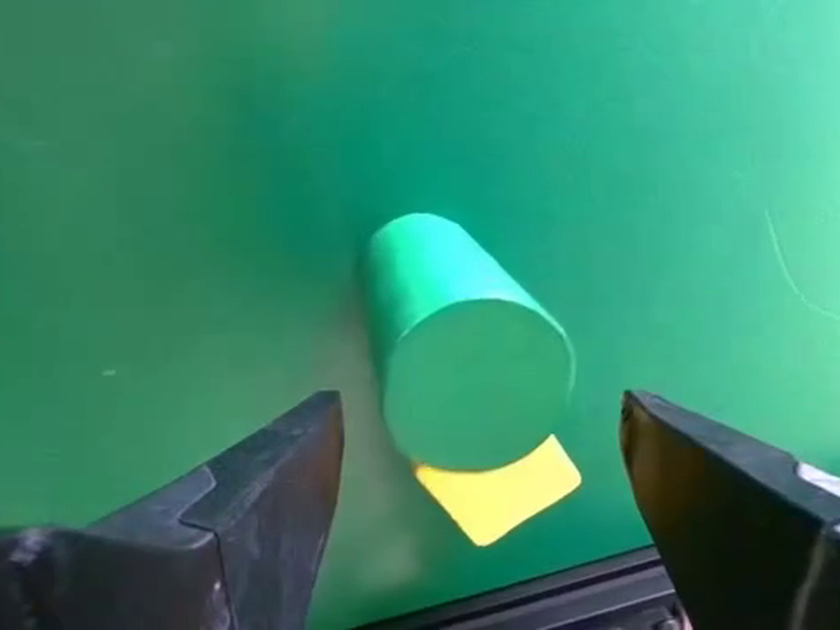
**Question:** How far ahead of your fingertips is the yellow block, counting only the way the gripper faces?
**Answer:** 1.4 centimetres.

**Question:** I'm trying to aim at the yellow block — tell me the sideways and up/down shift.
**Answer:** Right 0.8 centimetres / down 3.1 centimetres.

